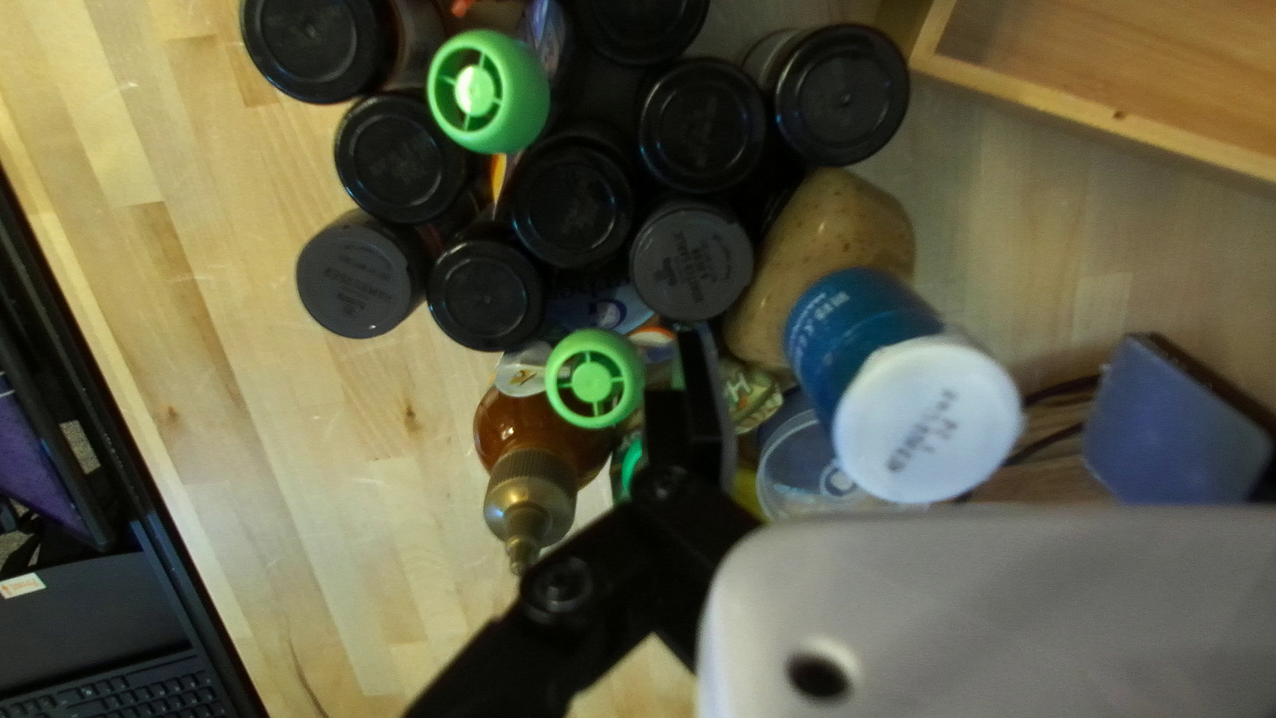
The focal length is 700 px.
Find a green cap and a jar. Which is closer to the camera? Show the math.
Green cap: at (485, 83), depth ≈ 18.7 cm
Jar: at (361, 262), depth ≈ 24.2 cm
Depths: 18.7 < 24.2
Closer to the camera: green cap
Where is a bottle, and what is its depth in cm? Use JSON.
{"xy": [826, 70], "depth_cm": 22.3}
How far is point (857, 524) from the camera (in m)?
0.079
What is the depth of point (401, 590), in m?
0.442
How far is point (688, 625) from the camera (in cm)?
10.9
